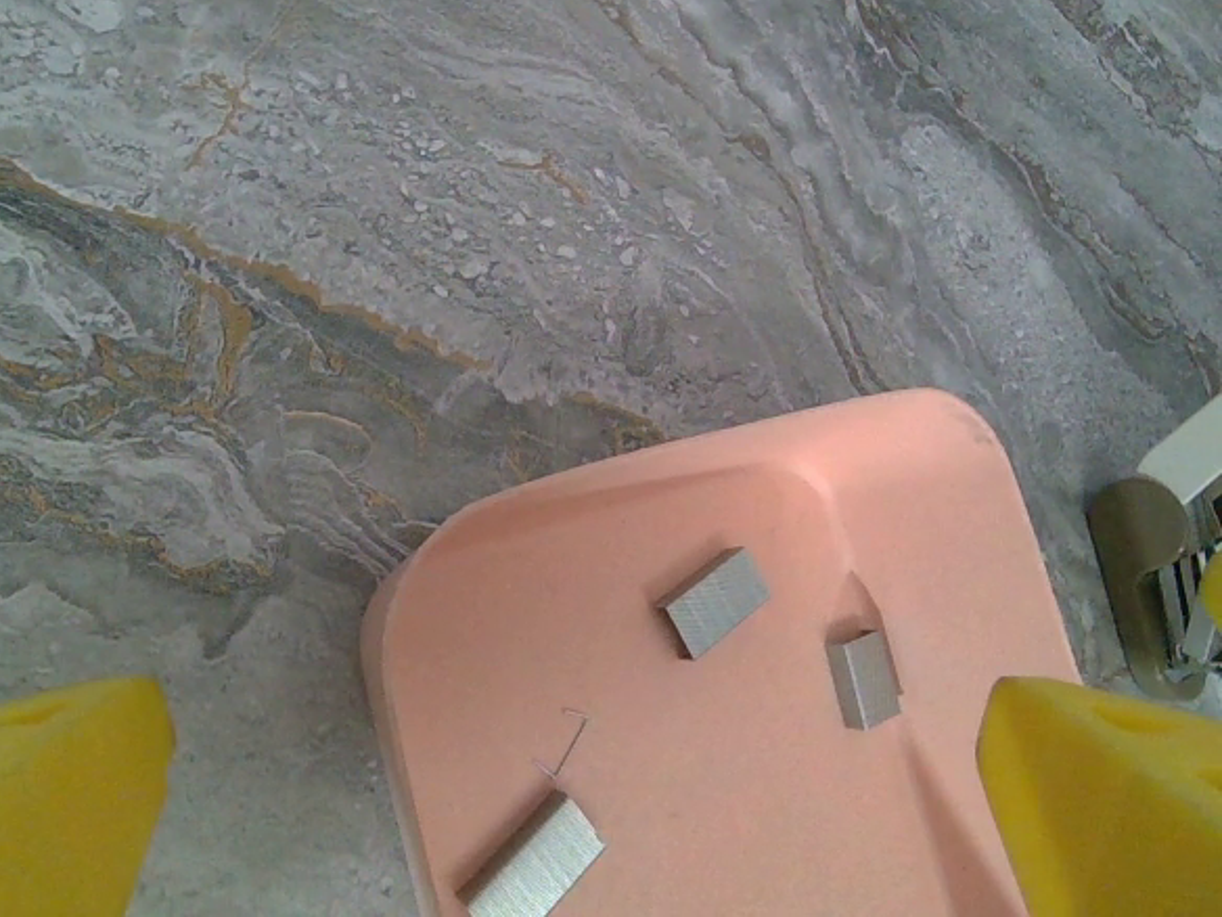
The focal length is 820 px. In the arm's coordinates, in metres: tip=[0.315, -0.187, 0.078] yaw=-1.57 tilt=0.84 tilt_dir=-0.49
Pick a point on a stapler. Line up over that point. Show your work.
Stapler: pixel (1164, 551)
Where the gripper would land: (417, 697)
Gap right in the image ~ 0.206 m
Gap up in the image ~ 0.033 m
Image right, in the arm's axes = (cos(yaw), sin(yaw)) = (cos(-1.57), sin(-1.57)) = (0.001, -1.000)
Image up, in the arm's axes = (-sin(yaw), cos(yaw)) = (1.000, 0.001)
Move = gap right * image right + gap up * image up = 0.206 * (0.001, -1.000) + 0.033 * (1.000, 0.001) = (0.033, -0.206) m
New position = tip + move = (0.315, -0.187) + (0.033, -0.206) = (0.348, -0.393) m
Length of the move = sqrt(0.033**2 + (-0.206)**2) = 0.209 m
Lined up already (within 0.02 m)? 0.209 >= 0.02, so no
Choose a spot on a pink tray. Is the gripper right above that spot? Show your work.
Pink tray: pixel (511, 530)
Where the gripper would land: (417, 697)
Gap right in the image ~ 0.017 m
Gap up in the image ~ 0.030 m
Image right, in the arm's axes = (cos(yaw), sin(yaw)) = (cos(-1.57), sin(-1.57)) = (0.001, -1.000)
Image up, in the arm's axes = (-sin(yaw), cos(yaw)) = (1.000, 0.001)
Move = gap right * image right + gap up * image up = 0.017 * (0.001, -1.000) + 0.030 * (1.000, 0.001) = (0.030, -0.017) m
New position = tip + move = (0.315, -0.187) + (0.030, -0.017) = (0.345, -0.204) m
Length of the move = sqrt(0.030**2 + (-0.017)**2) = 0.034 m
Lined up (within 0.02 m)? 0.034 >= 0.02, so no
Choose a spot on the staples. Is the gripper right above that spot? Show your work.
Staples: pixel (714, 601)
Where the gripper would land: (417, 697)
Gap right in the image ~ 0.061 m
Gap up in the image ~ 0.017 m
Image right, in the arm's axes = (cos(yaw), sin(yaw)) = (cos(-1.57), sin(-1.57)) = (0.001, -1.000)
Image up, in the arm's axes = (-sin(yaw), cos(yaw)) = (1.000, 0.001)
Move = gap right * image right + gap up * image up = 0.061 * (0.001, -1.000) + 0.017 * (1.000, 0.001) = (0.017, -0.061) m
New position = tip + move = (0.315, -0.187) + (0.017, -0.061) = (0.332, -0.248) m
Length of the move = sqrt(0.017**2 + (-0.061)**2) = 0.063 m
Lined up (within 0.02 m)? 0.063 >= 0.02, so no
